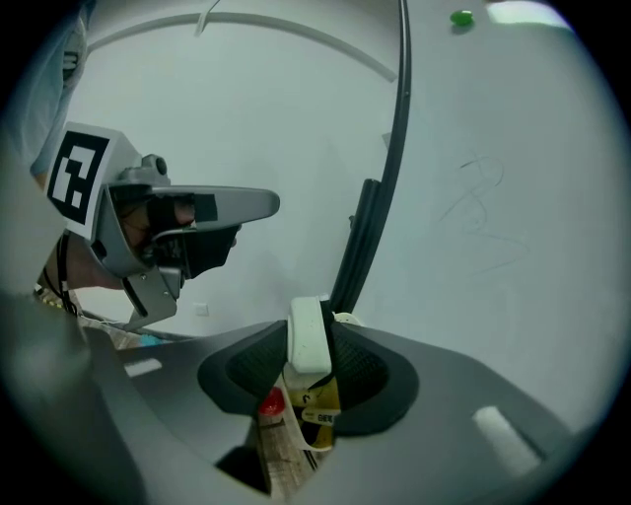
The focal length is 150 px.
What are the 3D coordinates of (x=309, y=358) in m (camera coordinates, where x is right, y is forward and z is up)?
(-0.004, 0.090, -0.075)

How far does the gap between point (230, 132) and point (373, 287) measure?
0.774m

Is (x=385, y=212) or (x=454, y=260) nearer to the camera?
(x=454, y=260)

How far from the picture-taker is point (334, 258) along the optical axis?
897 mm

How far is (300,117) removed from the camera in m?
0.556

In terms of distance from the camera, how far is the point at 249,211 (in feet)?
0.373

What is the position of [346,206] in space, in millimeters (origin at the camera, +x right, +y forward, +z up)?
(173, 798, 245)

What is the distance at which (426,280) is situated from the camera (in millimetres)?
106

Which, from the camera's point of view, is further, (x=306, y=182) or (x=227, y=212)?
(x=306, y=182)

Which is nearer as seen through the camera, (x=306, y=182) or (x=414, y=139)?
(x=414, y=139)

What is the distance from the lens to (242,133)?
509 millimetres

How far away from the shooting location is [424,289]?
10.8 centimetres

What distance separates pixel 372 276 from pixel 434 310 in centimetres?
7.5

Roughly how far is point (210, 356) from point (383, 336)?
0.091 m

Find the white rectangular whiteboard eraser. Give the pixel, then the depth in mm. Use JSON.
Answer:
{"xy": [308, 339], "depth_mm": 97}

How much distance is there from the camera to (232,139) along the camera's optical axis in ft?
1.654

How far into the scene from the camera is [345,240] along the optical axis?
876 mm

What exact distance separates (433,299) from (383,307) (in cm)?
5.7
